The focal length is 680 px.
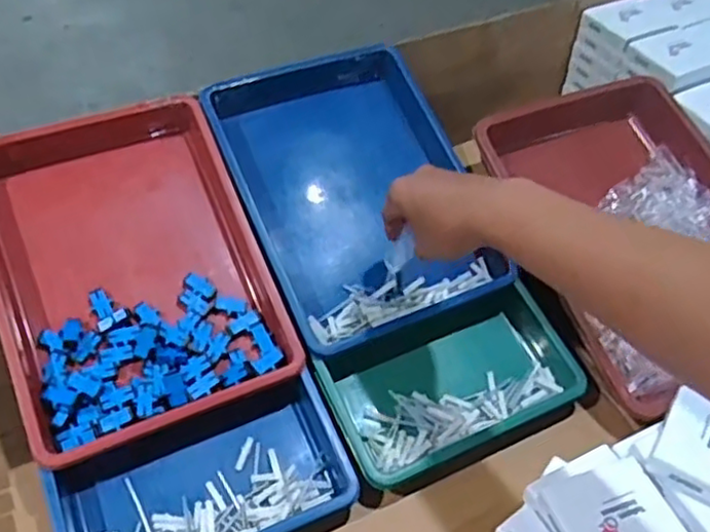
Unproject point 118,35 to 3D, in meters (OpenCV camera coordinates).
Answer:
(-0.907, -0.885, 2.603)

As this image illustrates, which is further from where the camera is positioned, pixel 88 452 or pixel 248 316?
pixel 248 316

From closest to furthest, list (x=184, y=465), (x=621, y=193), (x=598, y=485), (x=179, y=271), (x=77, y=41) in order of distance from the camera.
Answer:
(x=598, y=485) < (x=184, y=465) < (x=179, y=271) < (x=621, y=193) < (x=77, y=41)

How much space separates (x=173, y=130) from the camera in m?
0.70

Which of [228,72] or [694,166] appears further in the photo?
[228,72]

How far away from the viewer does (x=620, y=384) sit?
647 mm

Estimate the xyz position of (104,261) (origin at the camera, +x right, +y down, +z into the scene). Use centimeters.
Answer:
(-24.2, -0.4, 65.4)

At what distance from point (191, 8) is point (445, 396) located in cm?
245.7

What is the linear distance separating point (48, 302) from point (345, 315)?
276 millimetres

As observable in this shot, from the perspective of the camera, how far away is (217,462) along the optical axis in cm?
60.0

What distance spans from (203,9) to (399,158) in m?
2.26

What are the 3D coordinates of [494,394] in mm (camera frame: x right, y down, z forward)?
(136, 125, 662)

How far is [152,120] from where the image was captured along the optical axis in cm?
68.7

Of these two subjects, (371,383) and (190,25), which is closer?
(371,383)

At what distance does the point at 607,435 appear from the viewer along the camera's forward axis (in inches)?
25.02

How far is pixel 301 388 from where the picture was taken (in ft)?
2.01

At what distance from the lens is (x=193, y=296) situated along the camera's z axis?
64.2 centimetres

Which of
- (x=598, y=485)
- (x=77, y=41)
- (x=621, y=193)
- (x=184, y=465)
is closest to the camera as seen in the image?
(x=598, y=485)

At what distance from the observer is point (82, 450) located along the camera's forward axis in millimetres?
563

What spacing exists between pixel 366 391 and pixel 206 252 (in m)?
0.21

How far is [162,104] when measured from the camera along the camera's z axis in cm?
68.5

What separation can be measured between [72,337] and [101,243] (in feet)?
0.33

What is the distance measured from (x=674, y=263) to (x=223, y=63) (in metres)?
2.53
